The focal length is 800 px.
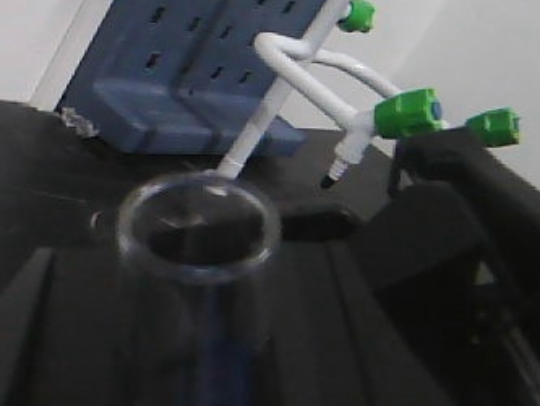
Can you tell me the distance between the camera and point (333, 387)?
8.3 cm

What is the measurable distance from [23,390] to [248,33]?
0.941 meters

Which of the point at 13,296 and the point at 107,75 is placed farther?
the point at 107,75

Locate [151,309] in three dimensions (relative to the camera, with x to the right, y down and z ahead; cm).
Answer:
(-1.3, 1.2, 8.8)

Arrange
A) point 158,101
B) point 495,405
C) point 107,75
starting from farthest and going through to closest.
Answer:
point 158,101 > point 107,75 > point 495,405

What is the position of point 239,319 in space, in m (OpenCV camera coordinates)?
(-0.004, 0.012, 0.089)

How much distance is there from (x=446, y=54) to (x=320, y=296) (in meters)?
1.444

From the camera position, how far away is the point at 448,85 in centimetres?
148.3

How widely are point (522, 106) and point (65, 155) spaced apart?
36.38 inches

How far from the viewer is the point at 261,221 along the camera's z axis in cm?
9.7

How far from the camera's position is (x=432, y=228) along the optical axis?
21.3 cm

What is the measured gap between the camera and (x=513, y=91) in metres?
1.432

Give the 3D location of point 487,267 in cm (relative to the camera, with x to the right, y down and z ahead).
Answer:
(5.5, 1.6, 21.6)

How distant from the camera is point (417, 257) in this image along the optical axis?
212 millimetres

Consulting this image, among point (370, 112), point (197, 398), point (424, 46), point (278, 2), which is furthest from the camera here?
point (424, 46)

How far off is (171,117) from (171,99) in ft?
0.180

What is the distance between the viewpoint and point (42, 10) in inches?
29.47

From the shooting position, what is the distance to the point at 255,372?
8.9cm

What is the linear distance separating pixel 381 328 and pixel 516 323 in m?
0.130

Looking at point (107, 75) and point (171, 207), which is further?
point (107, 75)

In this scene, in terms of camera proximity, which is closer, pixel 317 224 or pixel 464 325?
pixel 464 325

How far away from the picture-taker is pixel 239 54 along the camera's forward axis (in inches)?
39.74

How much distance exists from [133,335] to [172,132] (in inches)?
30.26
